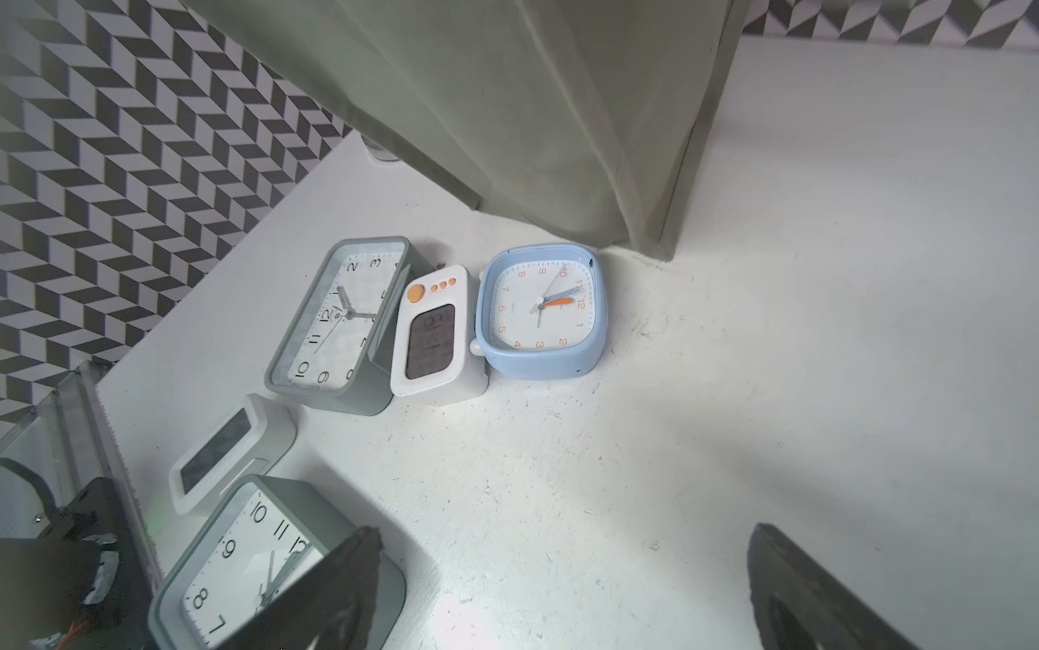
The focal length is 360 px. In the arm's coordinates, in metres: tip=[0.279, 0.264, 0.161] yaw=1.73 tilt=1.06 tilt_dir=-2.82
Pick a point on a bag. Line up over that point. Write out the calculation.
Bag: pixel (506, 112)
Going straight down, the gripper lands at: (603, 567)
Error right in the picture ≈ -0.009 m
Error up in the picture ≈ 0.165 m
Picture right, in the arm's axes = (cos(yaw), sin(yaw)) = (cos(1.73), sin(1.73)) = (-0.159, 0.987)
Picture up, in the arm's axes = (-sin(yaw), cos(yaw)) = (-0.987, -0.159)
Move = error right × picture right + error up × picture up = -0.009 × (-0.159, 0.987) + 0.165 × (-0.987, -0.159) = (-0.161, -0.035) m
New position = tip + move = (0.279, 0.264) + (-0.161, -0.035) = (0.118, 0.229) m
Length of the move = √((-0.161)² + (-0.035)²) = 0.165 m
Lined up to begin with (within 0.02 m)? 0.165 ≥ 0.02, so no
